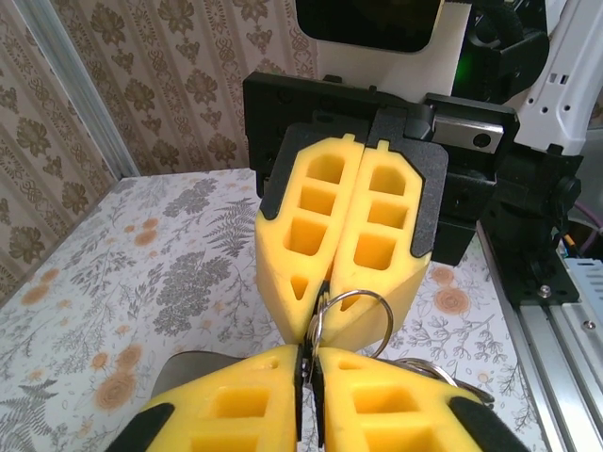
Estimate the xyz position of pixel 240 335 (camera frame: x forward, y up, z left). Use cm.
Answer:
(44.4, -13.2, 7.7)

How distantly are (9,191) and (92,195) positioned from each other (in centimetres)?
18.3

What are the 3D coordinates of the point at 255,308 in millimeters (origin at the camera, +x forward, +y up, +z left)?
(472, -105, 63)

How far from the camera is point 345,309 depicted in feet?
0.316

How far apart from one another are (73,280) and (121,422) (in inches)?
11.37

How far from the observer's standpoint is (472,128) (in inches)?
5.12

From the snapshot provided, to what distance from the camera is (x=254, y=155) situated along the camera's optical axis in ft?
0.508

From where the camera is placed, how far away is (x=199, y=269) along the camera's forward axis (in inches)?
21.57

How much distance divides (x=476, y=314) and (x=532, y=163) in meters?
0.173

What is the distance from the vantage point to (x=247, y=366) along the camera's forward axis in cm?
7.7

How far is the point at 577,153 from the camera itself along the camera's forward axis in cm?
36.5

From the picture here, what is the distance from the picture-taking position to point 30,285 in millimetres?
586

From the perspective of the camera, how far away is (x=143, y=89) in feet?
2.459

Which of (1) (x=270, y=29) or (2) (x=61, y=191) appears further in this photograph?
(2) (x=61, y=191)

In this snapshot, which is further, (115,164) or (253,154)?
(115,164)

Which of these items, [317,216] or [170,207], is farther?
[170,207]

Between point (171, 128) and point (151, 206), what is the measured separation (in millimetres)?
196

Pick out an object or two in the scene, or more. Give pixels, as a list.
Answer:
- thin silver keyring (384, 314)
